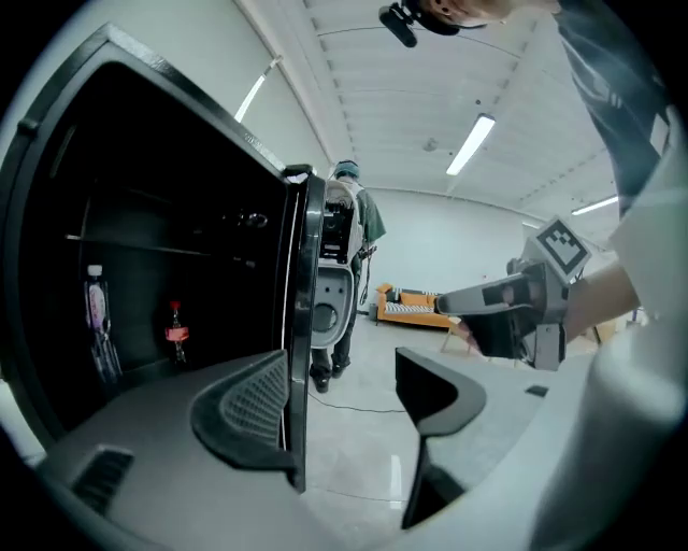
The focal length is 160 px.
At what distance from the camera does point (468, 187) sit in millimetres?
2620

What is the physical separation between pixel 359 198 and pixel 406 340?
2.03m

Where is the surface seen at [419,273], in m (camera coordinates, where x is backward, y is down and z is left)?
(-3.105, 0.013, -1.542)

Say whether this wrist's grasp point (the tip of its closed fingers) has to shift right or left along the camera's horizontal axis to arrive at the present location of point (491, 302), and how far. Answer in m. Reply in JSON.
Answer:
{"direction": "right", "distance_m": 0.150}

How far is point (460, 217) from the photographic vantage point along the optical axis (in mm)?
2923

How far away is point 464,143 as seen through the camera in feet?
4.40

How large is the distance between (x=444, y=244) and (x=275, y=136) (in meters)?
3.33

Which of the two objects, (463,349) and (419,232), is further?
(419,232)

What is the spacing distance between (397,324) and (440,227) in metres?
2.16

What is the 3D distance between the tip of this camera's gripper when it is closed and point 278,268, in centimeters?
22.9

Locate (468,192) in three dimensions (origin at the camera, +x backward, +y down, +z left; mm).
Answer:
(-2755, -1736, -2661)

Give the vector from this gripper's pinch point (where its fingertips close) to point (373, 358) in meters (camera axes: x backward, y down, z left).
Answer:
(-1.491, 0.863, -0.312)

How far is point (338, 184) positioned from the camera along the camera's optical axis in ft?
2.65

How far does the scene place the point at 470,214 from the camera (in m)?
2.88

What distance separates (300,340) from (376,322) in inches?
110.71

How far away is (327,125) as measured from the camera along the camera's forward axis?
1585mm

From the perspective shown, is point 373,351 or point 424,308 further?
point 424,308

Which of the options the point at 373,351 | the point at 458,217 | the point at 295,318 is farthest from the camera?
the point at 458,217

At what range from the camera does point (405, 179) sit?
2.99 m

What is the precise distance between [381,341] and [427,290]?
1665mm

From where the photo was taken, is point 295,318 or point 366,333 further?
point 366,333

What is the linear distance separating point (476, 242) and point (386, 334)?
272.6cm

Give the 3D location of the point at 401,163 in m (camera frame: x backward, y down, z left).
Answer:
(-2.507, -1.987, -1.044)

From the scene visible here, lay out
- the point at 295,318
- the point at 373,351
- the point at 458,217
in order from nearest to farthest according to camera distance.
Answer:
the point at 295,318, the point at 373,351, the point at 458,217

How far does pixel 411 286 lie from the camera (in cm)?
313.6

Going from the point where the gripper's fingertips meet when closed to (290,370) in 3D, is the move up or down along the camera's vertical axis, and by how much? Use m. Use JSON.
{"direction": "down", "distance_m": 0.146}

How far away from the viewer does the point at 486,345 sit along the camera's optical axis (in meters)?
0.15
